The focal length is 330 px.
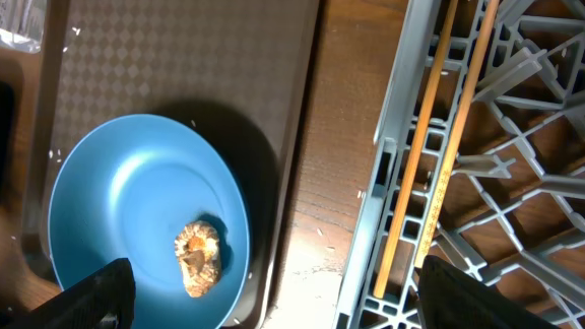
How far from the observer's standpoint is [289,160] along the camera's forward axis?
282 millimetres

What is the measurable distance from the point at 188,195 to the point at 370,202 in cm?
19.2

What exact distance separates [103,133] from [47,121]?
0.135 metres

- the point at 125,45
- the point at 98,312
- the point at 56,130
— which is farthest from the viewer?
the point at 56,130

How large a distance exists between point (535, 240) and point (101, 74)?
41.6 cm

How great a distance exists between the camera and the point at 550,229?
0.776 ft

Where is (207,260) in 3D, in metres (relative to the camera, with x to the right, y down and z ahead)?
(-0.073, 0.082, 0.279)

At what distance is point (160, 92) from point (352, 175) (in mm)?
201

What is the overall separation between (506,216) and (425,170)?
0.218 ft

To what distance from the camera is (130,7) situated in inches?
12.99

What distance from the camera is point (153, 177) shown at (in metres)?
0.314

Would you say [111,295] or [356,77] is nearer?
[111,295]

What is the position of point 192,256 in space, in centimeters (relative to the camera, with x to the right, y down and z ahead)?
(-8.6, 7.9, 28.1)

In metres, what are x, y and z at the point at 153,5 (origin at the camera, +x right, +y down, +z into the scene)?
(-0.139, -0.159, 0.322)

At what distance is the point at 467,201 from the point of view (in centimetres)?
25.0

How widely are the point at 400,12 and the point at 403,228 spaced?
0.554 feet

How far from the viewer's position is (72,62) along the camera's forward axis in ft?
1.147

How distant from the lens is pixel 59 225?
29.1cm

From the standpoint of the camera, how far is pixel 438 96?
247mm

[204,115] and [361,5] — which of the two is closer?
[361,5]

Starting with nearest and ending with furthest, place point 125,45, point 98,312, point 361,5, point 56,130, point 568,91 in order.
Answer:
1. point 98,312
2. point 568,91
3. point 361,5
4. point 125,45
5. point 56,130

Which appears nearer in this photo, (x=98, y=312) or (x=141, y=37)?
(x=98, y=312)

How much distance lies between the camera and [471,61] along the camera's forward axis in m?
0.231
